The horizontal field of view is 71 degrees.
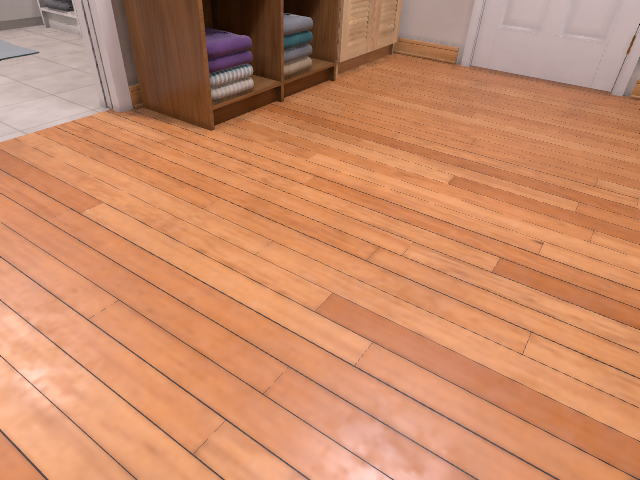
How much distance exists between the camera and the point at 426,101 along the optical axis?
7.195ft

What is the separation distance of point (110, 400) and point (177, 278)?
33.2cm

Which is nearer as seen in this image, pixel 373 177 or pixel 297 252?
pixel 297 252

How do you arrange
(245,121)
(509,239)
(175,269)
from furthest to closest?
(245,121) → (509,239) → (175,269)

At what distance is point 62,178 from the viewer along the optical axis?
1.423m

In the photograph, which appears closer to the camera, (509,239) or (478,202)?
(509,239)

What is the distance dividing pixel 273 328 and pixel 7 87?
6.605 feet

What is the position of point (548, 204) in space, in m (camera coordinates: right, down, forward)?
(0.724, -0.112, 1.417)

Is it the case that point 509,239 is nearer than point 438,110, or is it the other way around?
point 509,239

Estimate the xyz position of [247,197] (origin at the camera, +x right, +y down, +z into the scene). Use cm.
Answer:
(-22.3, -13.1, 137.5)

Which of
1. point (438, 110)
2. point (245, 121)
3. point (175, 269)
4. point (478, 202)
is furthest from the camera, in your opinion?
point (438, 110)

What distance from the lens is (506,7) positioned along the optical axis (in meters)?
2.529

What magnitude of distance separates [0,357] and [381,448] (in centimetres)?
73.0

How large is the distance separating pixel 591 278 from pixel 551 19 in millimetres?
1924

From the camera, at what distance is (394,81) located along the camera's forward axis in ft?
8.031

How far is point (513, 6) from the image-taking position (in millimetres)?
2501

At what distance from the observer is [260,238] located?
1203 millimetres

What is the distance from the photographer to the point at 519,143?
181.2 cm

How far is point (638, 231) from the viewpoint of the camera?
51.75 inches

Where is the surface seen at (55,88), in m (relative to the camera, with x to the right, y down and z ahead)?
(-1.254, -0.718, 2.122)

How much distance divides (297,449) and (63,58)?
268.5cm

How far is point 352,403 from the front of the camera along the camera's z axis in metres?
0.803

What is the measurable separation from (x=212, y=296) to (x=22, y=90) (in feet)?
5.789
